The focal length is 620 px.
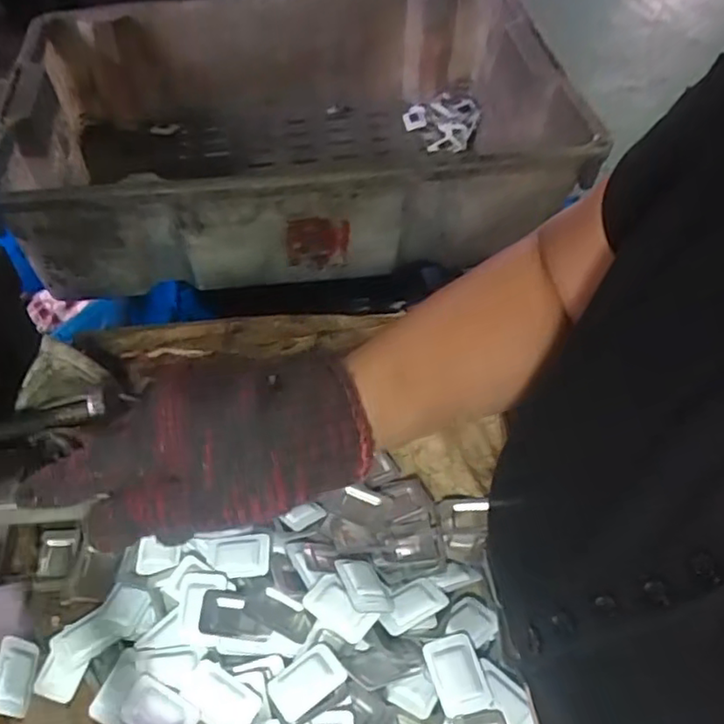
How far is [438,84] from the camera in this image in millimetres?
899

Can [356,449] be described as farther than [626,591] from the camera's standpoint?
Yes

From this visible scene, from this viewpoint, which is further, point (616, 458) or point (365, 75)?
point (365, 75)

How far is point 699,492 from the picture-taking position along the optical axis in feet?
0.735

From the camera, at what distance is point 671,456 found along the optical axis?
234 mm

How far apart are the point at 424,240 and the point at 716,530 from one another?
53.1cm

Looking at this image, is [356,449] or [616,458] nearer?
[616,458]

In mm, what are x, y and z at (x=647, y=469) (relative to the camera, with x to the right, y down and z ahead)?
(105, 41, 240)

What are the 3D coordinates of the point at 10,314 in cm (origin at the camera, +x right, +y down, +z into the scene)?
(-27.9, -3.8, 47.1)

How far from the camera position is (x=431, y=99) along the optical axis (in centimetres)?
90.1

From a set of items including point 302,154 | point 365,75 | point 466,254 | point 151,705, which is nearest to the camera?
point 151,705

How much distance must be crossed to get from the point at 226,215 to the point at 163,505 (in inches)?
14.34

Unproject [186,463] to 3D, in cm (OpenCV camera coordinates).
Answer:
(-8.1, 4.7, 27.5)

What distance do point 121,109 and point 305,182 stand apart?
417 mm

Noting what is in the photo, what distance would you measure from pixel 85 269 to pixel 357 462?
43.8cm

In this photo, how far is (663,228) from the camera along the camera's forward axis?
0.268 m

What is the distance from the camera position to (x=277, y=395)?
0.976ft

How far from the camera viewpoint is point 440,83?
0.899m

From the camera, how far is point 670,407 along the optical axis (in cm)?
23.7

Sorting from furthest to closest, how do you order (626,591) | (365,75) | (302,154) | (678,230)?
(365,75)
(302,154)
(678,230)
(626,591)

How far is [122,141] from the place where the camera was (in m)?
0.838

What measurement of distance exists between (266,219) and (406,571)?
36.9 cm

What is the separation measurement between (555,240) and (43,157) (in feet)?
1.780
